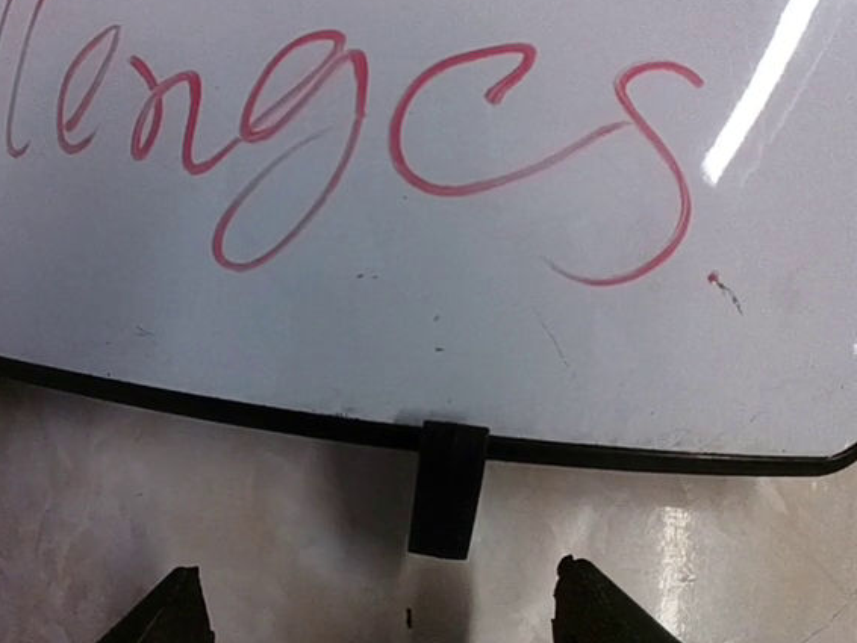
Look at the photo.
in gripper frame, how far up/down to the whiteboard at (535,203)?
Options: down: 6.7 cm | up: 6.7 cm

up: 6.7 cm

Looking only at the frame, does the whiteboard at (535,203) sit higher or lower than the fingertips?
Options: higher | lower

higher

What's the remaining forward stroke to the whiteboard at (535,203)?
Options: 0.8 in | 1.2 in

1.2 in

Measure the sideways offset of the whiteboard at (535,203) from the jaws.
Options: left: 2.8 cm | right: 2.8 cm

right: 2.8 cm

